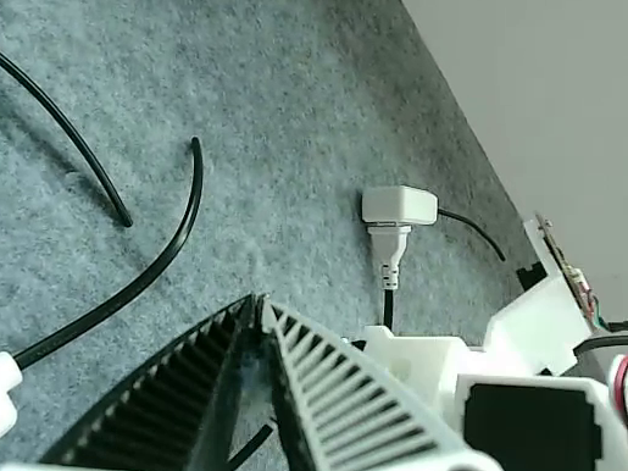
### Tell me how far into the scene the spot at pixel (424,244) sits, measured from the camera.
38.8 centimetres

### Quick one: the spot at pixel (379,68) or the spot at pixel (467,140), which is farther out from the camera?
the spot at pixel (467,140)

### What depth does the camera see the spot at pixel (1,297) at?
17.8 centimetres

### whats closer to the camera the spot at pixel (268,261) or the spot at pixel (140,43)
the spot at pixel (140,43)

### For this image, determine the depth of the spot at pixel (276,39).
29.9 centimetres

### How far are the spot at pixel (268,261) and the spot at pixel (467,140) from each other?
25.9 centimetres

